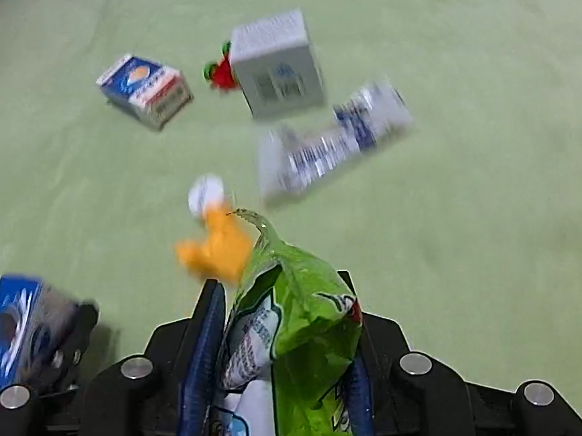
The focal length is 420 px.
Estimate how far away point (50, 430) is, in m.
0.064
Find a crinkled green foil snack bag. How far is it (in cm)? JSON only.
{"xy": [295, 368], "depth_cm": 8.4}
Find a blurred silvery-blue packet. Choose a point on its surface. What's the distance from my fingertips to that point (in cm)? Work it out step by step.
Where the fingertips would meet: pixel (280, 303), depth: about 12.9 cm
Blurred silvery-blue packet: pixel (335, 143), depth: about 29.1 cm
Forward = object depth - fingertip depth = 29.1 - 12.9 = 16.2 cm
Right of the fingertips: about 4.0 cm
Down from the fingertips: about -6.9 cm
Straight-line distance = sqrt(forward^2 + right^2 + down^2) = sqrt(16.2^2 + 4.0^2 + (-6.9)^2) = 18.1 cm
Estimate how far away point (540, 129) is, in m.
0.247
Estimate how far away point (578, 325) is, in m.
0.171
